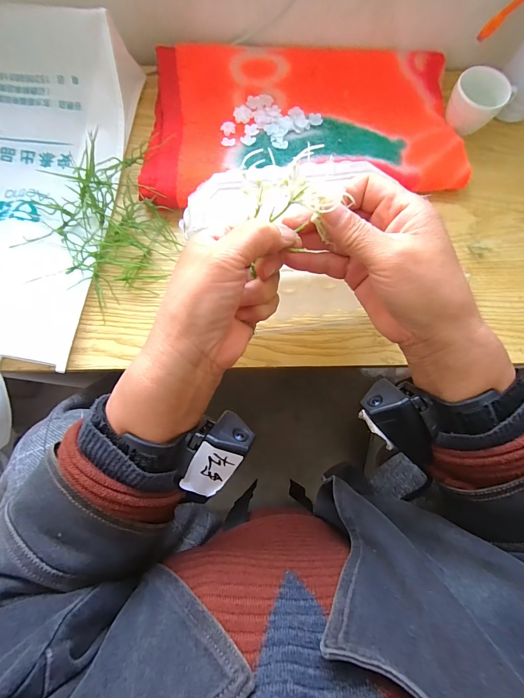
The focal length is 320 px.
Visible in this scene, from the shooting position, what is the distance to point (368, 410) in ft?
0.785

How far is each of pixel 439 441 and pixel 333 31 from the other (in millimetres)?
491

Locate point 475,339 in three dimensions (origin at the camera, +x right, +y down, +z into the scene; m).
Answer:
(0.131, -0.006, 0.198)

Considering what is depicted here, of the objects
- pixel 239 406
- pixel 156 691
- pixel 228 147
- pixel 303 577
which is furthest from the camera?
pixel 239 406

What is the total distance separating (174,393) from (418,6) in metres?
0.530

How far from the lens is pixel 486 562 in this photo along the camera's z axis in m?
0.229

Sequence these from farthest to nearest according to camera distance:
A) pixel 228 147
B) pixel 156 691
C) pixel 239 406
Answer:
pixel 239 406 → pixel 228 147 → pixel 156 691

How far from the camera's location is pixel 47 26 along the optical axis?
1.168 feet

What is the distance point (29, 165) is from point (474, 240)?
0.534m

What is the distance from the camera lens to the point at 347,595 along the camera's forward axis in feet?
0.688

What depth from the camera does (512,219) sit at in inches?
15.40

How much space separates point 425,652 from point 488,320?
1.075 ft

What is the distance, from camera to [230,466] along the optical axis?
0.730ft

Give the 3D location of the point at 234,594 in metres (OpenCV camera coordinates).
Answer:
(-0.017, 0.157, 0.208)

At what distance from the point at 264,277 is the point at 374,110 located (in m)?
0.343

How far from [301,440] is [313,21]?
26.65 inches

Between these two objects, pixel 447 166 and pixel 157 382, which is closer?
pixel 157 382

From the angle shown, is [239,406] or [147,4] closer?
[147,4]

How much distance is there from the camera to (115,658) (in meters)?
0.173

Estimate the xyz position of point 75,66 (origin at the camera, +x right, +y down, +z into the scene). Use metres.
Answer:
(-0.212, -0.321, 0.368)

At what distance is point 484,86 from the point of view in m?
0.366

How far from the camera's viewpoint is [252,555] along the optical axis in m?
0.250
